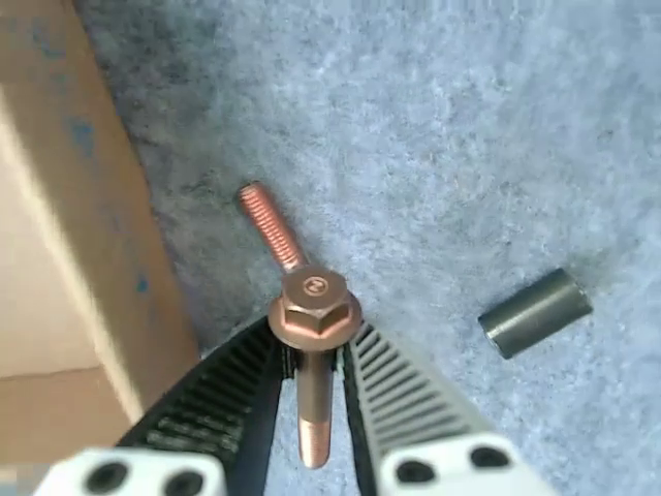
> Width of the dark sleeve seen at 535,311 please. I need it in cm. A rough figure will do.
Just about 2 centimetres.
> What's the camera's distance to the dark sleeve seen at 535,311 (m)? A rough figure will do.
I'd say 0.16 metres.
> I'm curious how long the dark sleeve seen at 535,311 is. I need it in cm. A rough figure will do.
That's around 3 centimetres.
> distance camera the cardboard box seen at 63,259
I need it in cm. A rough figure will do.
11 centimetres or so.
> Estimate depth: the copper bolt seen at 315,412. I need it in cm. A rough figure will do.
Maybe 13 centimetres.
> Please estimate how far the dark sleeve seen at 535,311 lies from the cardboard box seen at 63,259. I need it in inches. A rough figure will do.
About 6 inches apart.
